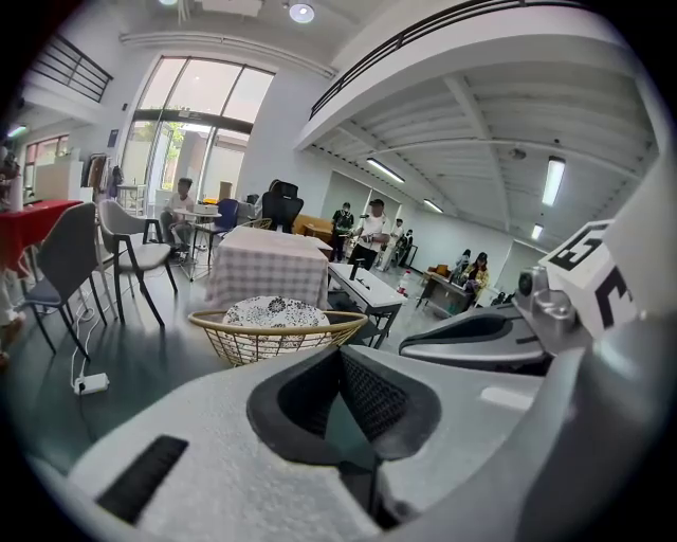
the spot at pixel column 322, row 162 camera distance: 398.7 cm.
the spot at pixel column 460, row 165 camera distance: 225.6 cm.
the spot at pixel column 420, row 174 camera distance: 336.8 cm.
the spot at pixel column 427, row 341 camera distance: 11.0 cm.
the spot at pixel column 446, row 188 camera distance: 356.1 cm.
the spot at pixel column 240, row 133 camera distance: 290.7 cm.
